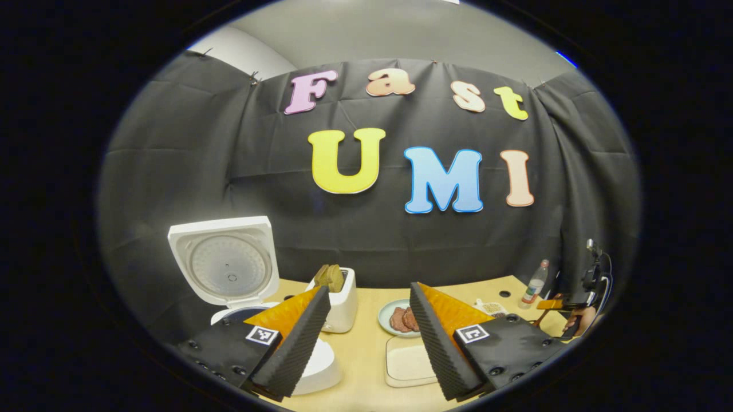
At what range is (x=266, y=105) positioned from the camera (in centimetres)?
80.8

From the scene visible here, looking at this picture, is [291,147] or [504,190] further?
[291,147]

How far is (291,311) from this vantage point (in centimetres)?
9.6

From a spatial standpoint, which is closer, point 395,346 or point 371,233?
point 395,346

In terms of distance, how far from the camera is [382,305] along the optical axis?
637 millimetres

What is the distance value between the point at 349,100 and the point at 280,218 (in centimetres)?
76.5

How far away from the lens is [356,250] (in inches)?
32.60

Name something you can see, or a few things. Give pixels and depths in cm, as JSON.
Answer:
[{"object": "open rice cooker", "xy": [226, 269], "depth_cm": 30.6}]

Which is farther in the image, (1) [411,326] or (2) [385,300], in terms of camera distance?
(2) [385,300]

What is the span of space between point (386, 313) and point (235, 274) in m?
0.514

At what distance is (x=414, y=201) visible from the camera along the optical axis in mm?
770

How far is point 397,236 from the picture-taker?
0.796 metres

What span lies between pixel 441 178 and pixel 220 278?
86.8cm

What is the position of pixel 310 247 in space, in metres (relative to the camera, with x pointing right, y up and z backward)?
(-0.283, -0.205, -0.845)

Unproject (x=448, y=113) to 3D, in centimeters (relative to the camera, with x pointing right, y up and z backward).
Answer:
(38.3, 52.8, -70.0)

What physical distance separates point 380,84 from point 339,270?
100.0cm

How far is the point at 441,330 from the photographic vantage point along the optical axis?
0.237 feet

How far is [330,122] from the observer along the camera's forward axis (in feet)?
2.582
